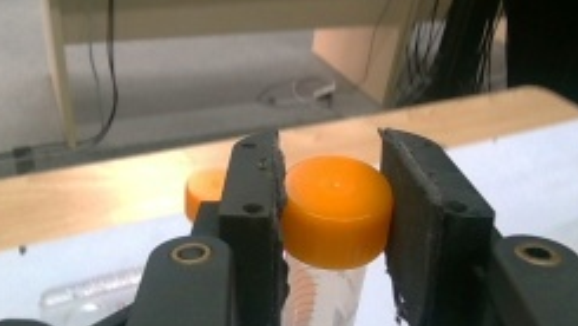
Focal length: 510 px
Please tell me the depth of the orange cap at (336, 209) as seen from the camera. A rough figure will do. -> 8 cm
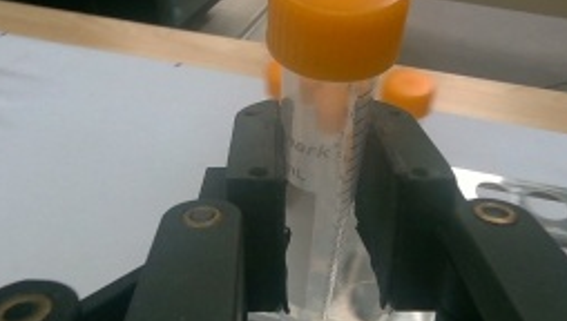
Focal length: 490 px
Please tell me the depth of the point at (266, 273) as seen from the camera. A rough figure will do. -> 8 cm
